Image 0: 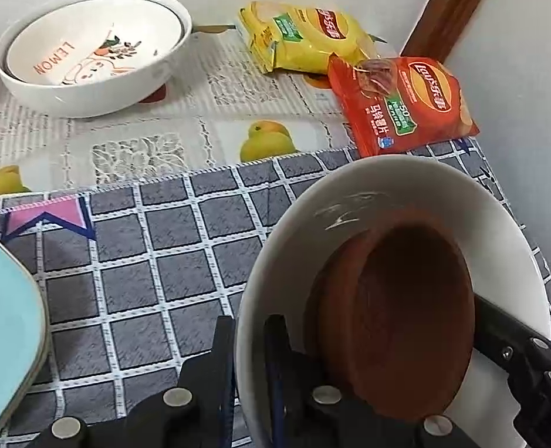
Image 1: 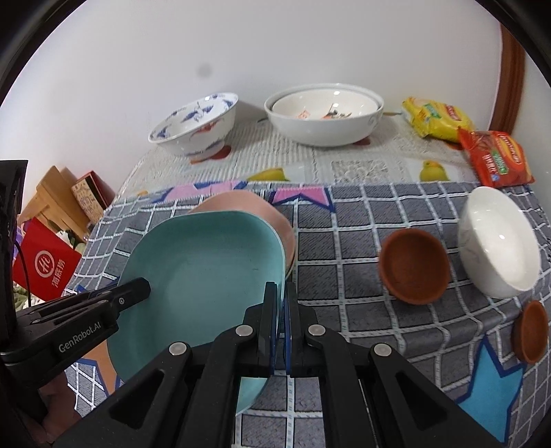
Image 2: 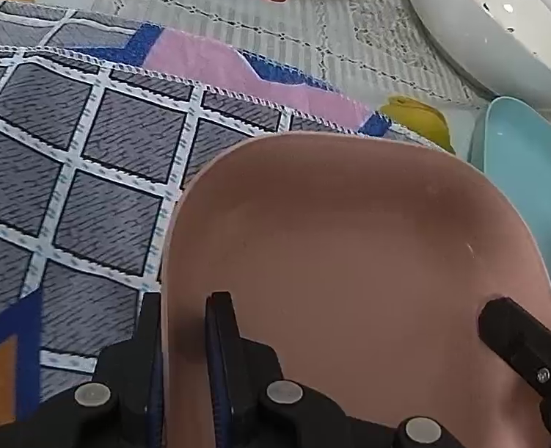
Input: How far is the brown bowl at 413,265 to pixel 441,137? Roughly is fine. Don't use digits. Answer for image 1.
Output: three hundred three millimetres
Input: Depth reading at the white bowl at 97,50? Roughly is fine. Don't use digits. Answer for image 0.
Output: three hundred thirty-four millimetres
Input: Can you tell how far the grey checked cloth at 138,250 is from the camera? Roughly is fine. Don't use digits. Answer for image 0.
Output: two hundred fifty millimetres
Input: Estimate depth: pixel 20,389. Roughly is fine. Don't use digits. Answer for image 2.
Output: one hundred nineteen millimetres
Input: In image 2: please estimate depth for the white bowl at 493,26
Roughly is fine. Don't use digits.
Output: two hundred forty-three millimetres
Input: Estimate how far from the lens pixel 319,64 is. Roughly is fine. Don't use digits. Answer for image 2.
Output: two hundred fifty-seven millimetres
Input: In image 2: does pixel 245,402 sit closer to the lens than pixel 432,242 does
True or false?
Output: true
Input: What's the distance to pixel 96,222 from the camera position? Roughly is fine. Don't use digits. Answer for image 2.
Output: one hundred sixty-three millimetres
